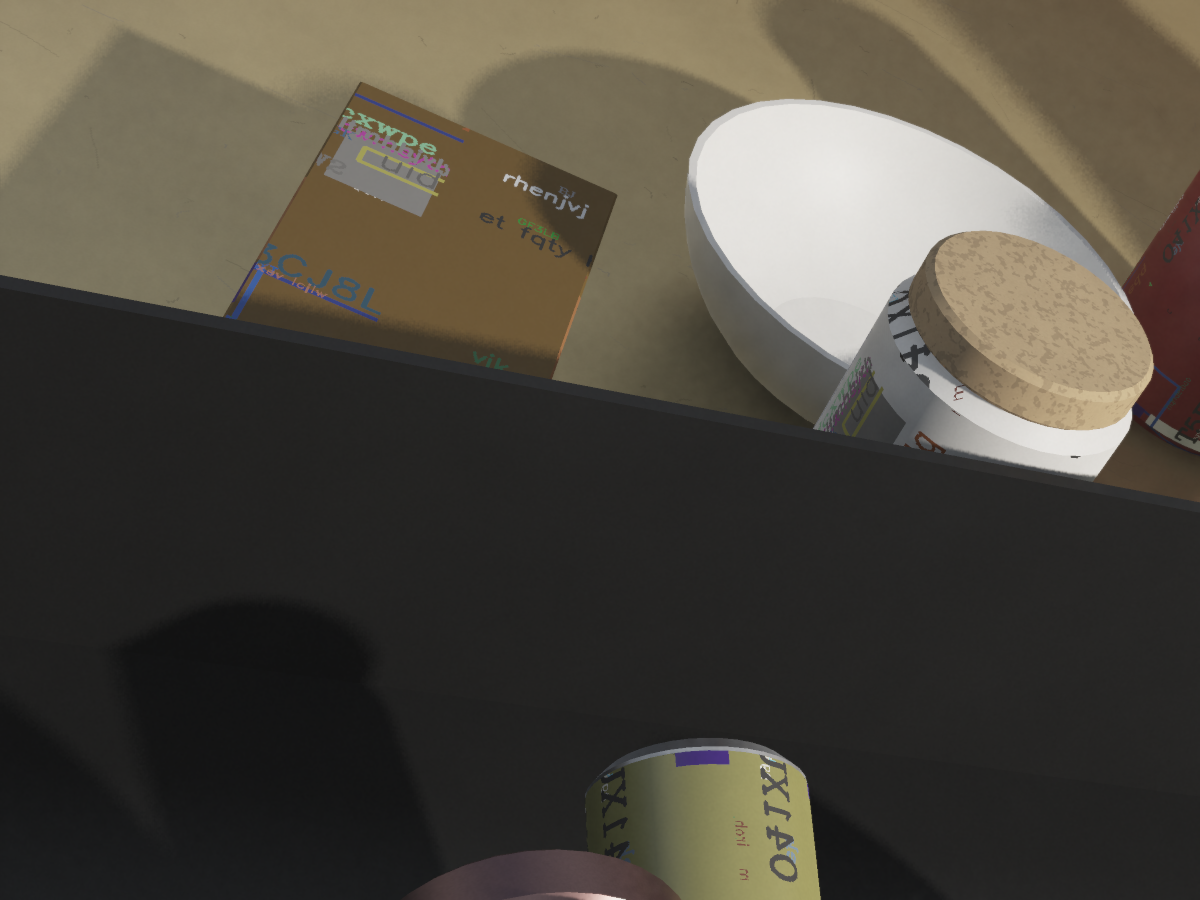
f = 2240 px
Range to the point at (x=480, y=755), in inches?
24.5

So is the point at (x=94, y=501) further from the camera than 17 inches, would you say? Yes or no?
yes

how far between the point at (x=94, y=501) and the point at (x=480, y=755)
I need it in inches.
5.2

